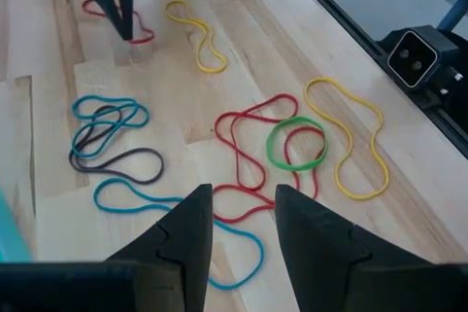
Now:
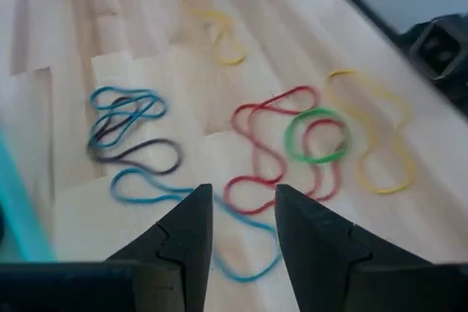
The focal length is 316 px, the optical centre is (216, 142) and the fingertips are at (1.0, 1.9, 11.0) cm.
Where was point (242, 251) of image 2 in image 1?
[224, 258]
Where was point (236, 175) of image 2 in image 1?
[218, 183]
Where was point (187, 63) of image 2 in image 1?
[170, 71]
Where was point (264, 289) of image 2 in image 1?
[246, 296]
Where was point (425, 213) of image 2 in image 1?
[400, 217]
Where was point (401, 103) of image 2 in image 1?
[377, 111]
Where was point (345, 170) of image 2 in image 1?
[323, 177]
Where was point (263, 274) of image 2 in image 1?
[246, 281]
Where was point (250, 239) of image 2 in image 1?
[232, 247]
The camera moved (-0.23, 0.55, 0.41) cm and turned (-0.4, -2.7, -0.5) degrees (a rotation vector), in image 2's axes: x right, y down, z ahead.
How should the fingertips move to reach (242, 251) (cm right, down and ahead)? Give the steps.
Same point in image 1: (224, 258)
Lens distortion: small
Without the rotation = (224, 258) rotated by (0.4, 2.7, 0.5) degrees = (238, 256)
Parallax in y = 256 - 251 = 5 px, too small to triangulate
Depth by eye ~ 22.4 cm
Right of the camera = (x - centre x) * depth / focal length = (242 - 216) * 22.4 / 316 = 1.8 cm
Down from the camera = (y - centre y) * depth / focal length = (251 - 142) * 22.4 / 316 = 7.7 cm
Offset = (right, down, depth) - fingertips = (1.8, 7.7, 22.4) - (1.0, 1.9, 11.0) = (0.8, 5.8, 11.4) cm
Would closing now pinch that exact spot? no
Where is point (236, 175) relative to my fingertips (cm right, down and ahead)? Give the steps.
Same point in image 1: (218, 183)
Lens distortion: small
Without the rotation = (218, 183) rotated by (0.4, 2.7, 0.5) degrees = (233, 181)
Parallax in y = 181 - 175 = 6 px, too small to triangulate
Depth by eye ~ 25.8 cm
Right of the camera = (x - centre x) * depth / focal length = (236 - 216) * 25.8 / 316 = 1.6 cm
Down from the camera = (y - centre y) * depth / focal length = (175 - 142) * 25.8 / 316 = 2.7 cm
Offset = (right, down, depth) - fingertips = (1.6, 2.7, 25.8) - (1.0, 1.9, 11.0) = (0.6, 0.8, 14.8) cm
Would closing now pinch that exact spot? no
